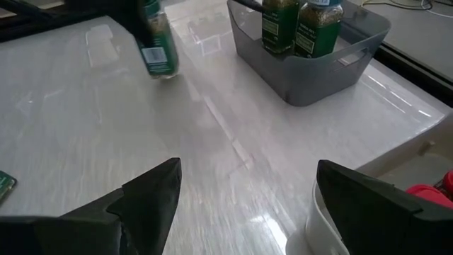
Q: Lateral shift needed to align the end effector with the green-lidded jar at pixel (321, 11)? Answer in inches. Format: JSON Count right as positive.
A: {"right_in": 4.1}
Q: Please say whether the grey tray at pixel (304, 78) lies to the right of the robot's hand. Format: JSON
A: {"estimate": true}
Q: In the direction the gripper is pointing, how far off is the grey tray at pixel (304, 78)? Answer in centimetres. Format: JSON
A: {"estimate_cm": 17.2}
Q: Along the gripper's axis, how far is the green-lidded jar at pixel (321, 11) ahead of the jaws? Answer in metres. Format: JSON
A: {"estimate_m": 0.215}
